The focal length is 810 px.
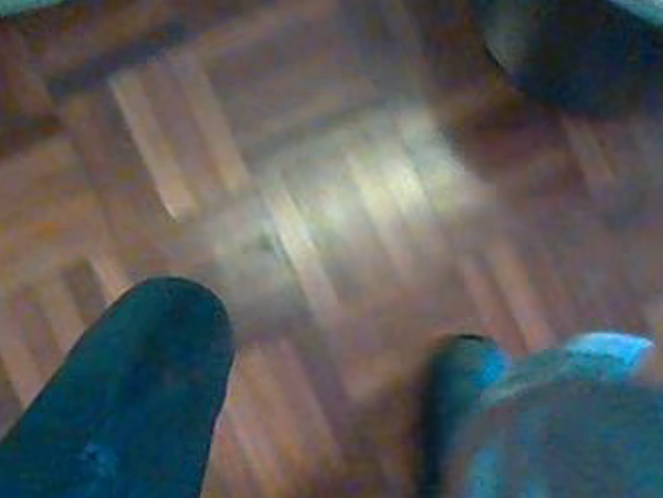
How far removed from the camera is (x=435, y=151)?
2.086ft

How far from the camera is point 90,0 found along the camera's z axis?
67.3cm

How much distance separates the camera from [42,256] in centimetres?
67.6

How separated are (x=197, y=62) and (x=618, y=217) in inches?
14.00

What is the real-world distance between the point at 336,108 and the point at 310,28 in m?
0.065

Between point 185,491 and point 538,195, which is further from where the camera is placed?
point 538,195

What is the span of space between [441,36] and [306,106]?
120 millimetres

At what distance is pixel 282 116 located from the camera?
0.655 m

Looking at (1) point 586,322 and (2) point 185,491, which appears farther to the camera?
(1) point 586,322

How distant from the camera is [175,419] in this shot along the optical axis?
0.266 ft

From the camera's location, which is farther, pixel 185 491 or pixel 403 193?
pixel 403 193

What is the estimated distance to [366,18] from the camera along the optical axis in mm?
644

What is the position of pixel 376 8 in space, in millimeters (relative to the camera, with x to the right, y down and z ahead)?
(35, -188, 643)

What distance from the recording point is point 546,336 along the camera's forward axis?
62.7cm

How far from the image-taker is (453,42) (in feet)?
2.093

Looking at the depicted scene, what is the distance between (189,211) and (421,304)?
0.658 ft

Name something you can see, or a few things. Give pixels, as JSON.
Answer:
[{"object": "bin", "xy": [570, 32]}]

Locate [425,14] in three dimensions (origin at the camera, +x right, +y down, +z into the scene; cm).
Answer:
(7.4, -18.5, 64.2)
